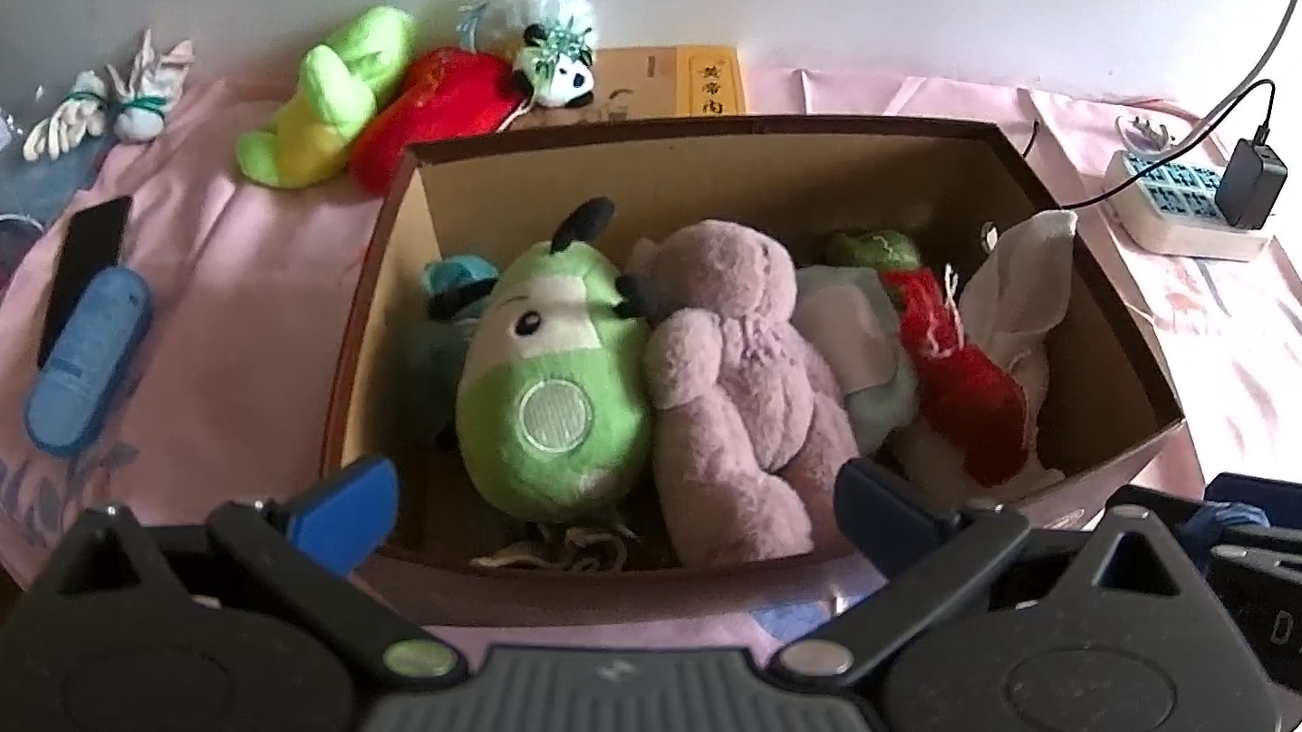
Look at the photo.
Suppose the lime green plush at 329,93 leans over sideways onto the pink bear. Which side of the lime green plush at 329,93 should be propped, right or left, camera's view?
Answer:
right
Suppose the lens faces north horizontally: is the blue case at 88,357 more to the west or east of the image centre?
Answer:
west
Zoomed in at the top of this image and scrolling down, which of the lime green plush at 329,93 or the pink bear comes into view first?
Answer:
the lime green plush
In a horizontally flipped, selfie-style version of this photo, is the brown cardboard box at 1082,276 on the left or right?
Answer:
left
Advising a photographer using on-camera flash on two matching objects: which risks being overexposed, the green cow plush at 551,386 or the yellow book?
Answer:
the green cow plush
